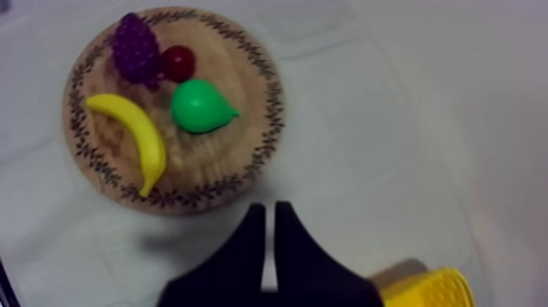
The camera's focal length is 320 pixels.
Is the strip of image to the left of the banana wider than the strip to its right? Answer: No
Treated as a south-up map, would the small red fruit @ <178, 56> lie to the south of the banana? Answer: Yes
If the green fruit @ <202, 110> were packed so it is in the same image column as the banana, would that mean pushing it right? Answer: No
